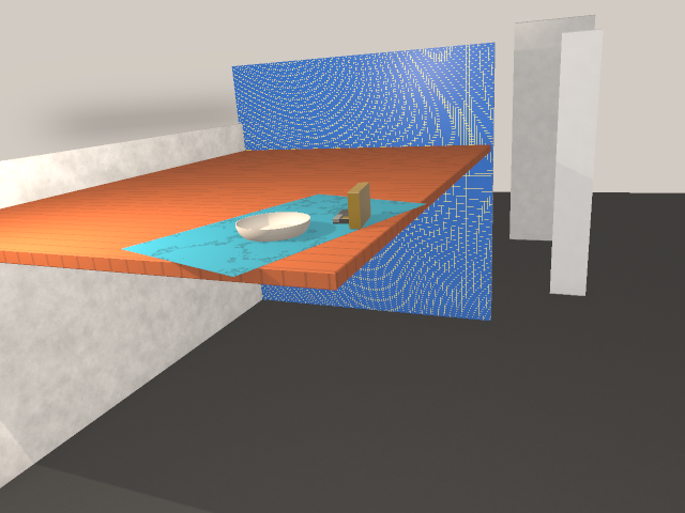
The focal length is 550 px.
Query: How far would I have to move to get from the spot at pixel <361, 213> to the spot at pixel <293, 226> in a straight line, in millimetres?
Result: 139mm
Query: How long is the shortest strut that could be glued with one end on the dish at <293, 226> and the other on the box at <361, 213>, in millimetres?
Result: 75mm
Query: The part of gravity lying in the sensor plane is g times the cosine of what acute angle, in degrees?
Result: 17°
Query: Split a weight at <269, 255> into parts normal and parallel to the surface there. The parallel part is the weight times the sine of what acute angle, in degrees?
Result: 0°
